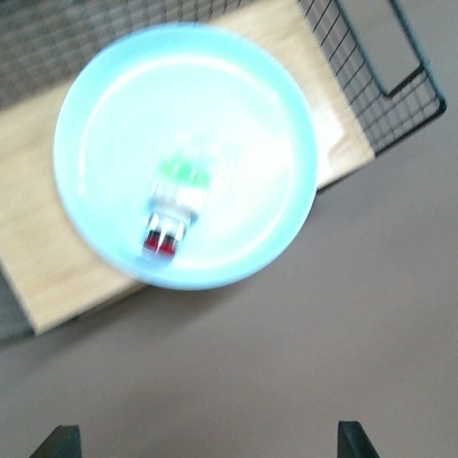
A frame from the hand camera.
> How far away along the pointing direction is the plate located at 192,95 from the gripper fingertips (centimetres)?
17.8 cm
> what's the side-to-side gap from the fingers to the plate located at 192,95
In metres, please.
0.025 m to the left
